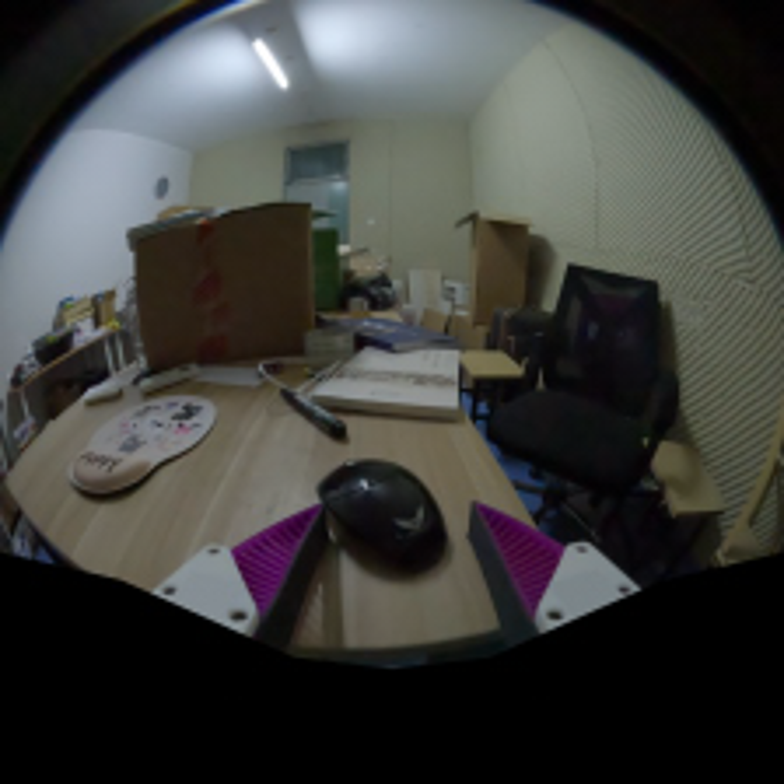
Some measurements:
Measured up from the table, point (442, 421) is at 0.0 cm.
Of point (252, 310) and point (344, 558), point (344, 558) is lower.
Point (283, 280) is 15.5 cm above the table.
